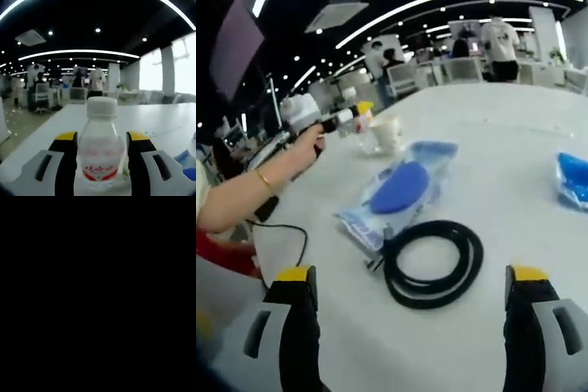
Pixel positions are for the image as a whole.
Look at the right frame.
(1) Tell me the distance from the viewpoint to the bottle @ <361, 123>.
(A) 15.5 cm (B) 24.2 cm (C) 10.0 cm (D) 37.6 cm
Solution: D
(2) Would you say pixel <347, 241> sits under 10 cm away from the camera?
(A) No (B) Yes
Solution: A
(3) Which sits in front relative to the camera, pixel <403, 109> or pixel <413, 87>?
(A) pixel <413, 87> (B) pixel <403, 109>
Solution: B
